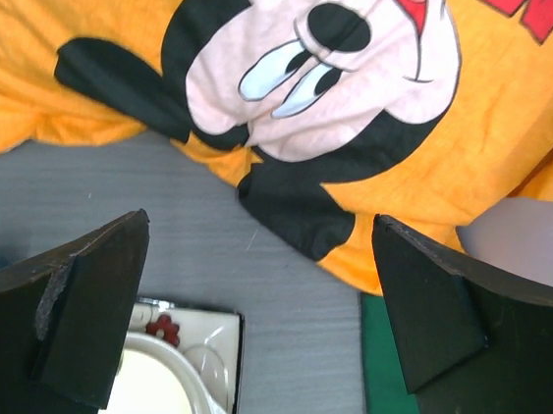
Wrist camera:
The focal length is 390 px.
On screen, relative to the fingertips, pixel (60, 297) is lower.
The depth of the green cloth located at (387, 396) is 41.3 cm.
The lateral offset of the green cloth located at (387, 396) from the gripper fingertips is 13.5 cm to the right.
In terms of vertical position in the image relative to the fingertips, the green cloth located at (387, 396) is further down.
